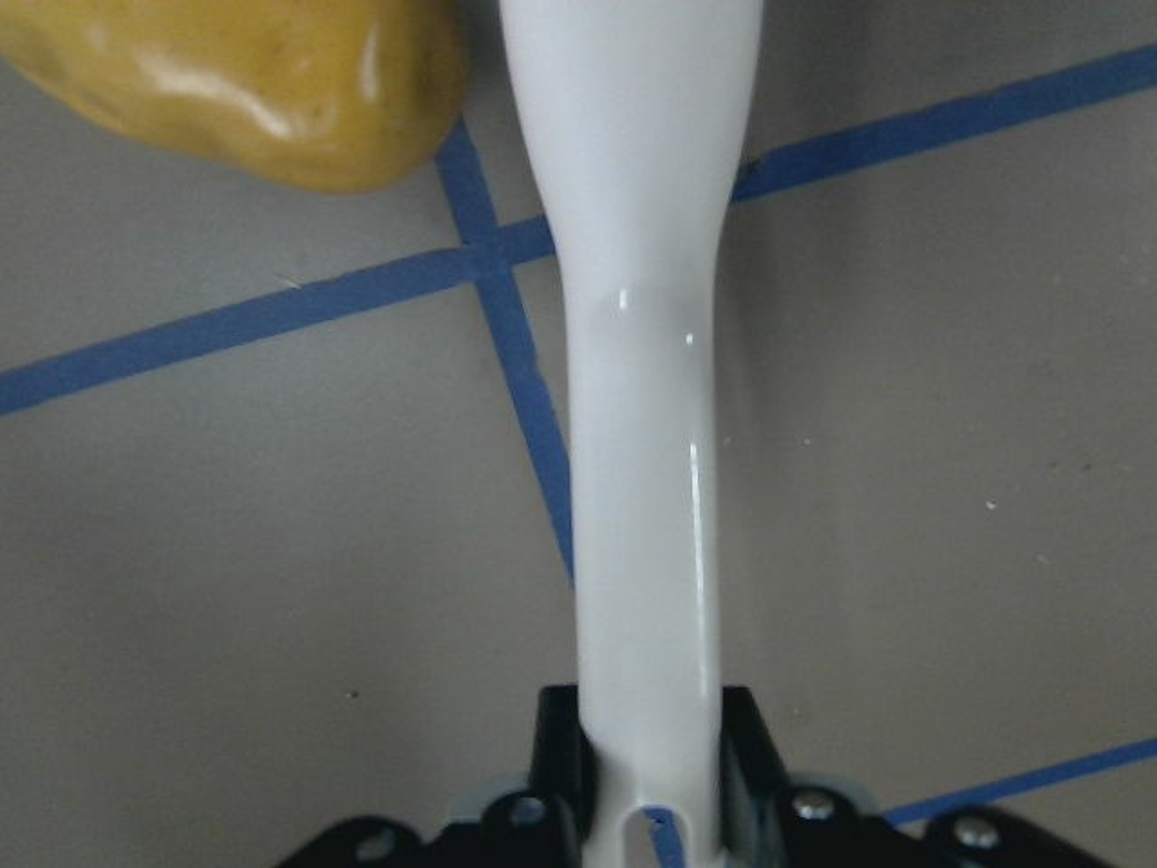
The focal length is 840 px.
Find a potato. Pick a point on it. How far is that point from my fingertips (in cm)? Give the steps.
Where the fingertips would meet: at (644, 739), depth ≈ 16.0 cm
Potato: at (255, 82), depth ≈ 13.7 cm
Ahead = object depth − fingertip depth = 13.7 − 16.0 = -2.3 cm
Right of the fingertips ≈ -6.5 cm
Down from the fingertips ≈ -11.6 cm
Straight-line distance = √(ahead² + right² + down²) = √((-2.3)² + (-6.5)² + (-11.6)²) = 13.5 cm
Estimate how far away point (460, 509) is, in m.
0.232
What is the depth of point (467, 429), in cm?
22.2
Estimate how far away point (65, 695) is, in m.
0.246
